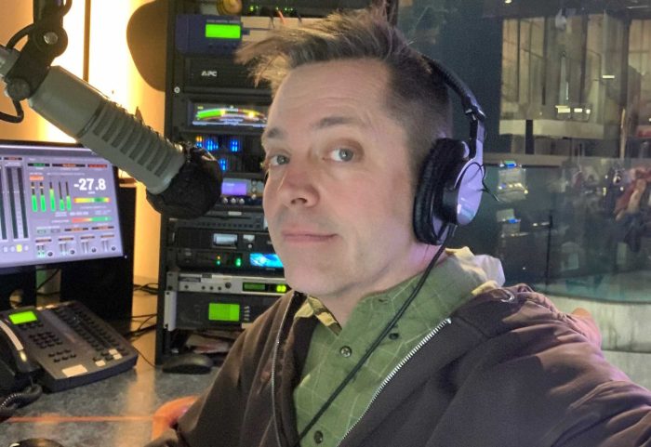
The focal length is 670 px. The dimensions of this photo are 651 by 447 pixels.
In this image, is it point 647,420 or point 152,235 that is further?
point 152,235

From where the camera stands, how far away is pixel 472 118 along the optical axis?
804 millimetres

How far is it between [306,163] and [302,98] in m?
0.09

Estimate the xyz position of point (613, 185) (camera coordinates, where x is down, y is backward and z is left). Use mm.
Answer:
(-118, -2084, -892)

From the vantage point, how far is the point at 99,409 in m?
1.21

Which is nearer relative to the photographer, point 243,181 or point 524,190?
point 243,181

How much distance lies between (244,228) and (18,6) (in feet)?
3.18

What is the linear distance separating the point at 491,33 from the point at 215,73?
1.04 metres

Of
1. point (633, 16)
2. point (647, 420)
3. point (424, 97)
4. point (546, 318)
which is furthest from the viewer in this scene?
point (633, 16)

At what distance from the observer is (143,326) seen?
172cm

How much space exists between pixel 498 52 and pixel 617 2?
369 mm

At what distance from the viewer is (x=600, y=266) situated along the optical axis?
83.6 inches

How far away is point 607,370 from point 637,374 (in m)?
1.60

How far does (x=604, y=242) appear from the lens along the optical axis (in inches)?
83.2

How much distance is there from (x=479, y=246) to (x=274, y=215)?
1482 millimetres

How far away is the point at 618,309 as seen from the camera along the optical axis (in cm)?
208

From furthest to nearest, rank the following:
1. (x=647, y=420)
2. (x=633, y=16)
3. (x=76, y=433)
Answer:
(x=633, y=16) > (x=76, y=433) > (x=647, y=420)

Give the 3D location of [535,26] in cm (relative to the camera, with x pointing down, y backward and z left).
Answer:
(-62, -210, -65)

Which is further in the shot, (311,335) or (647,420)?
(311,335)

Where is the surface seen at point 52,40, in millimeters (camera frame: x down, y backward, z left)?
(-172, -632, 257)

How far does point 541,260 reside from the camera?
7.18 feet

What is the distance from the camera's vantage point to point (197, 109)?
147 cm

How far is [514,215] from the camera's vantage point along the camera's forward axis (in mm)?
2186
